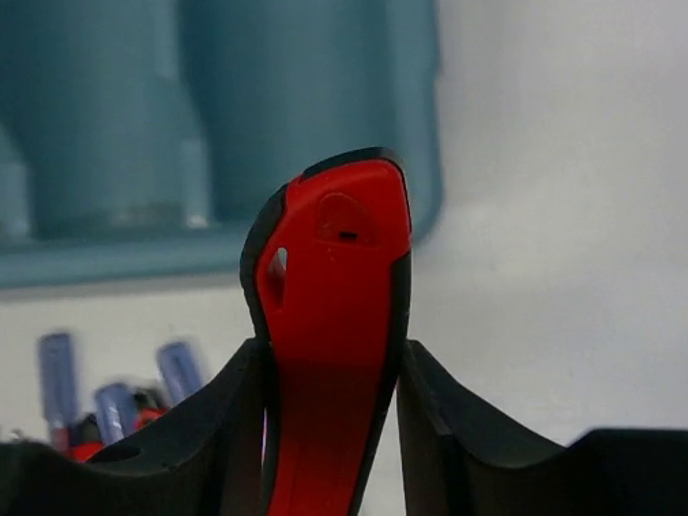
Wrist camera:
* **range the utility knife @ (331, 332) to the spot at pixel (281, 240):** 1.0 inches
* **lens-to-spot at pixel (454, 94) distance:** 13.0 inches
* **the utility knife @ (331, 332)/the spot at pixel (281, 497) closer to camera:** The utility knife @ (331, 332)
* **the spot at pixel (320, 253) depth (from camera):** 4.4 inches
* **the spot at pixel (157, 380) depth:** 14.3 inches
